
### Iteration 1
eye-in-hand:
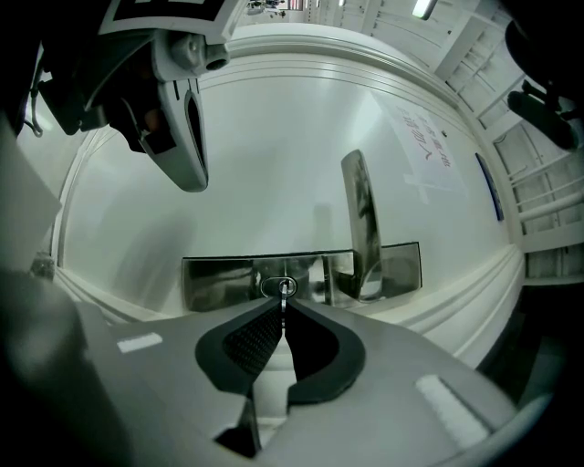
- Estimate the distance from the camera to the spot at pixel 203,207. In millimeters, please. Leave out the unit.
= 166
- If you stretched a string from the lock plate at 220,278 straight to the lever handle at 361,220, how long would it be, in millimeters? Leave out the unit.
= 155
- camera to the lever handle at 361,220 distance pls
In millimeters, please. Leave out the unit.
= 104

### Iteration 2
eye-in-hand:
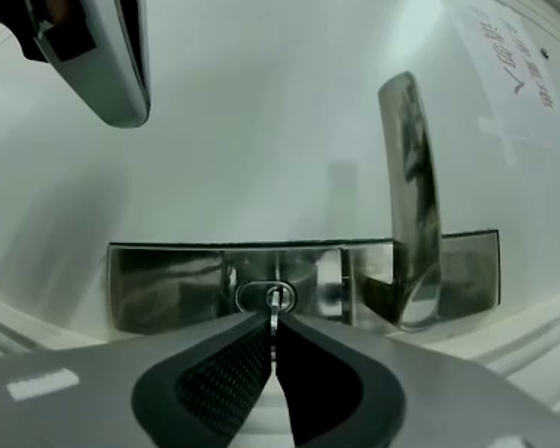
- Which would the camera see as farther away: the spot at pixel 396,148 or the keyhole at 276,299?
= keyhole at 276,299
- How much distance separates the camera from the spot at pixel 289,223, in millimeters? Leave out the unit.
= 154
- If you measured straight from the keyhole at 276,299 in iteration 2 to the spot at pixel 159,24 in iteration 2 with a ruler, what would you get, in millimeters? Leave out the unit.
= 297

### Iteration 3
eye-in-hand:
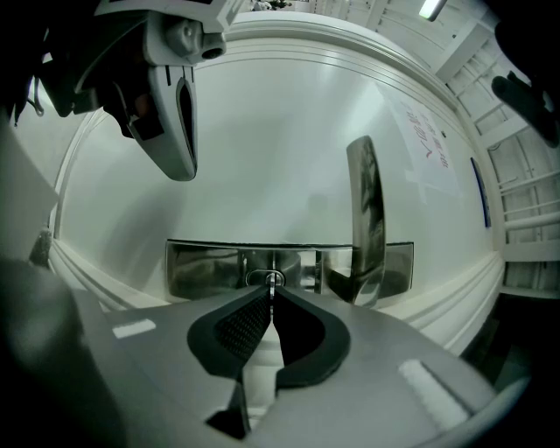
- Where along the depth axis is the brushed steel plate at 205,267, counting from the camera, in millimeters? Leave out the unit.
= 126
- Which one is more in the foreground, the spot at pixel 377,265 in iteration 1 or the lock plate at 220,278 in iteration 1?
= spot at pixel 377,265 in iteration 1
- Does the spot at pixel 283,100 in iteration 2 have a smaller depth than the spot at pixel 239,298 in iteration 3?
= No.

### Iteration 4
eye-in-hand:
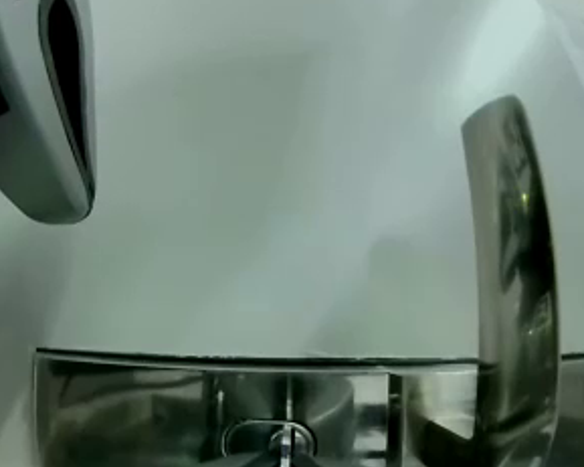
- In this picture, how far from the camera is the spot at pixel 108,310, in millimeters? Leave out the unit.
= 133
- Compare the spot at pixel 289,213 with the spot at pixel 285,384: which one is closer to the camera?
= spot at pixel 285,384
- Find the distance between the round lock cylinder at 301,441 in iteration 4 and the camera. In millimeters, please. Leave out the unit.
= 111
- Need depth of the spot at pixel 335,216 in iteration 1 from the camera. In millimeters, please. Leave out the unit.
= 169
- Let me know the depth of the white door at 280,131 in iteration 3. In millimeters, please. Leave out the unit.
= 158
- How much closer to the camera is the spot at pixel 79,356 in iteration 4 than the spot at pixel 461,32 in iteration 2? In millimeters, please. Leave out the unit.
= 50
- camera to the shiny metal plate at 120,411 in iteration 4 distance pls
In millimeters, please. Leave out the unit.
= 110
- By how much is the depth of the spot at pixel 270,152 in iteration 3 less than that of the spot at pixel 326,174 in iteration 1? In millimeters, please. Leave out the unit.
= 27
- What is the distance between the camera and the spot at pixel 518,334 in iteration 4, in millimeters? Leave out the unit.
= 67
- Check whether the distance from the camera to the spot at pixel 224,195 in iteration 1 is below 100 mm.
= No.
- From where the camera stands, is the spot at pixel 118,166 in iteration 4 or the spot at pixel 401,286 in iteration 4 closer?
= spot at pixel 401,286 in iteration 4
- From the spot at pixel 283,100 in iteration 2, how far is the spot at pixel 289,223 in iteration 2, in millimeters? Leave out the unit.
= 100
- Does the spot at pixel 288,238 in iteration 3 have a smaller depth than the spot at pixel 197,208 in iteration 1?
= Yes.
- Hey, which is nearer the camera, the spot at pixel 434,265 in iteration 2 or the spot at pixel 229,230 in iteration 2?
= spot at pixel 434,265 in iteration 2
